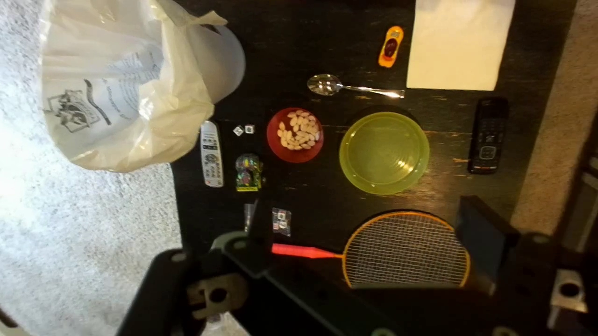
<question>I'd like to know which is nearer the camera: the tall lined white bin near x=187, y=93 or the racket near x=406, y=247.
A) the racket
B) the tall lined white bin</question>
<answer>B</answer>
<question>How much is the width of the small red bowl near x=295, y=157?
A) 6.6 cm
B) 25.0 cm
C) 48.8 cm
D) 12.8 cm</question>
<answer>D</answer>
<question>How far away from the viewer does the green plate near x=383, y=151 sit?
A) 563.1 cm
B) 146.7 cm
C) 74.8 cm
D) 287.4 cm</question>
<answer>C</answer>
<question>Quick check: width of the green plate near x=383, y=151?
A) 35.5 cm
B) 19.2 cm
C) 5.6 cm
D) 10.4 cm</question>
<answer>B</answer>
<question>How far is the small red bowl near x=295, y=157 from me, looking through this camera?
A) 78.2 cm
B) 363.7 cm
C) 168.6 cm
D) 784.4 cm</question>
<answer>A</answer>
